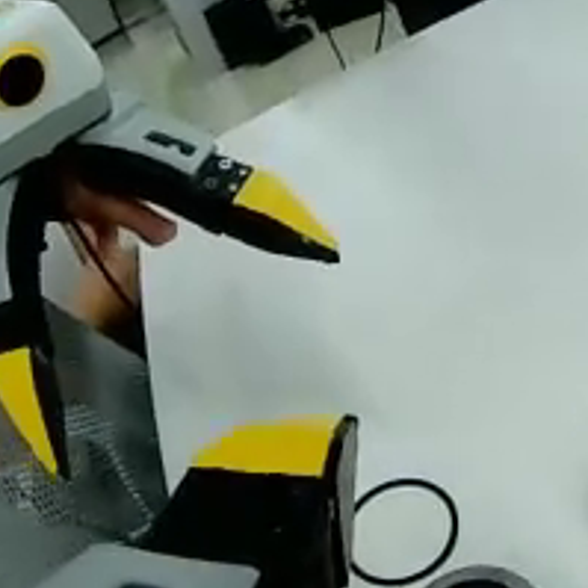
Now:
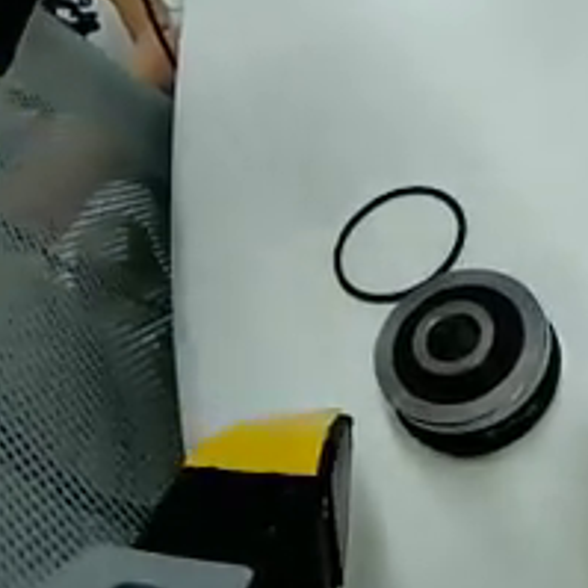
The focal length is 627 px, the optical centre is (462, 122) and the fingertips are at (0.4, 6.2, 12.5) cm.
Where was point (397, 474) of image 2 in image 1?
out of view
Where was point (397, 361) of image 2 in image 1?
out of view
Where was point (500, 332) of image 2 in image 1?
out of view
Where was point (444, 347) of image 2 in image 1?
out of view
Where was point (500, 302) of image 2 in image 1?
out of view
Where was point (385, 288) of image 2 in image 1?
[395, 573]
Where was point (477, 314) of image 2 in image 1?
out of view
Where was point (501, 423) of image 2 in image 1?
out of view
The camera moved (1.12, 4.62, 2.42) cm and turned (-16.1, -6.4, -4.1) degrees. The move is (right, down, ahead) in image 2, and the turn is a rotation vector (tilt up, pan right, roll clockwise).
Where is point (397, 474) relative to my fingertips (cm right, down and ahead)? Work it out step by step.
Match in image 1: out of view, so can't triangulate
Estimated depth: about 13.2 cm
Right of the camera: about -1.6 cm
Down from the camera: about 8.4 cm
From the fingertips = (right, down, depth) - fingertips = (-1.6, 8.4, 13.2) - (0.4, 6.2, 12.5) = (-2.0, 2.2, 0.7) cm
Would the fingertips close on that exact spot? no
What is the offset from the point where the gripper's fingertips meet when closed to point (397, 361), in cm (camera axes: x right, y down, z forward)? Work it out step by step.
Match in image 1: out of view, so can't triangulate
Estimated depth: about 13.7 cm
Right of the camera: about -1.5 cm
Down from the camera: about 5.5 cm
From the fingertips = (right, down, depth) - fingertips = (-1.5, 5.5, 13.7) - (0.4, 6.2, 12.5) = (-1.9, -0.7, 1.2) cm
Would the fingertips close on that exact spot? maybe
